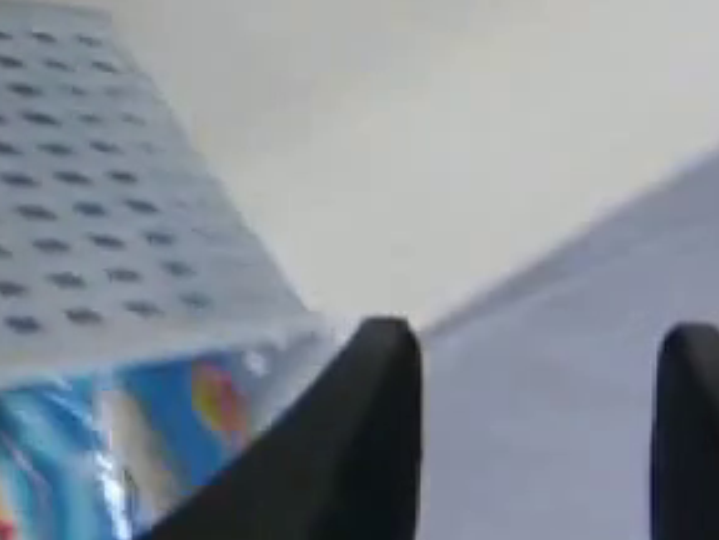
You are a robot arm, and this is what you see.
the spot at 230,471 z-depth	9.0cm
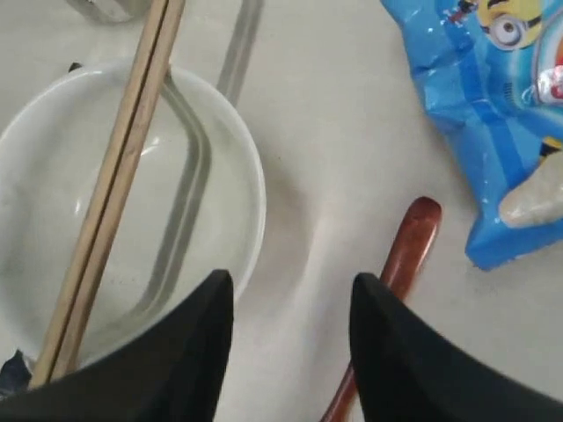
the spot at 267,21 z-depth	23.5cm
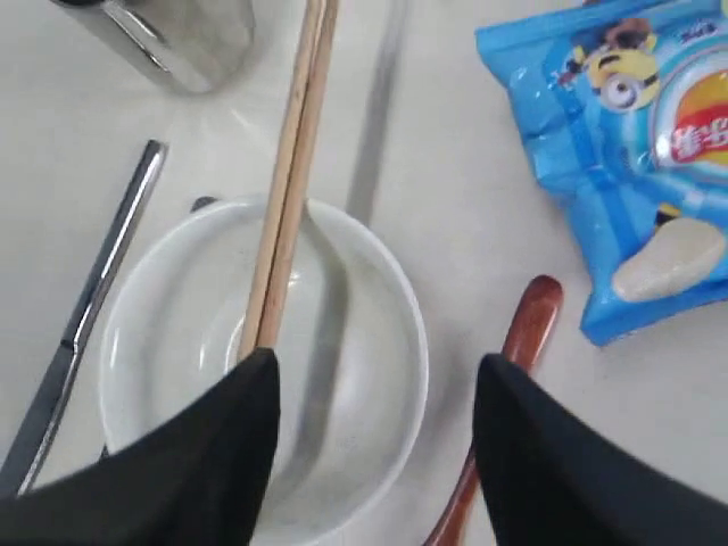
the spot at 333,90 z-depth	27.6cm
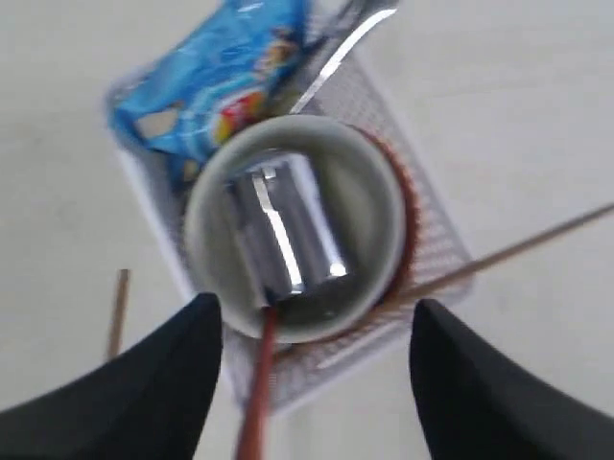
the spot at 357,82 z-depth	38.3cm
